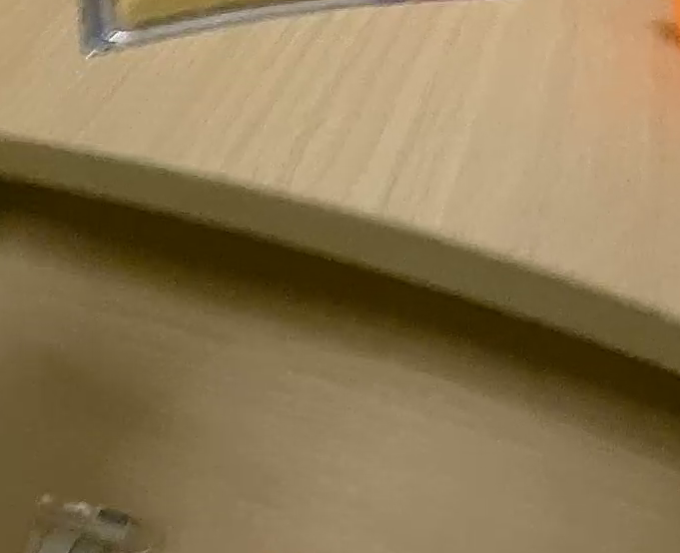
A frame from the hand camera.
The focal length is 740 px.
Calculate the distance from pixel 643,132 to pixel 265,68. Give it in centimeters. 9.2 cm
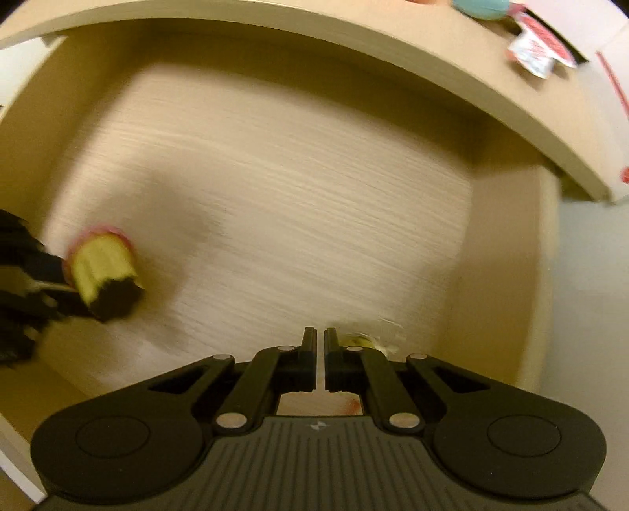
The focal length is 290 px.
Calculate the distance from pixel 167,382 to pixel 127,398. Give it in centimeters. 1.5 cm
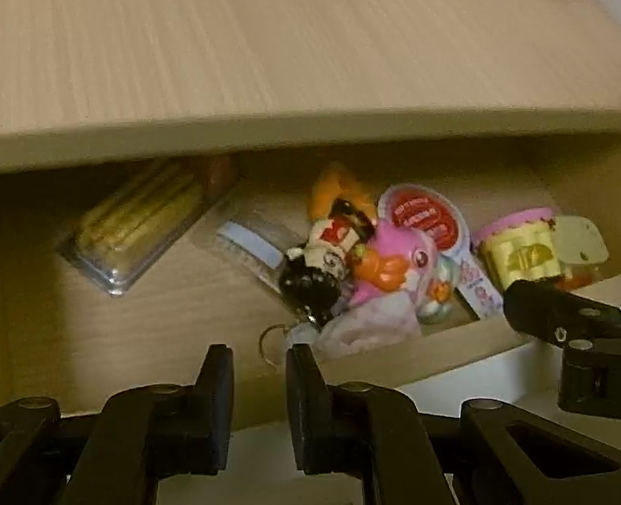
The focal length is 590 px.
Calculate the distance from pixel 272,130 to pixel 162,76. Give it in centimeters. 4.3 cm
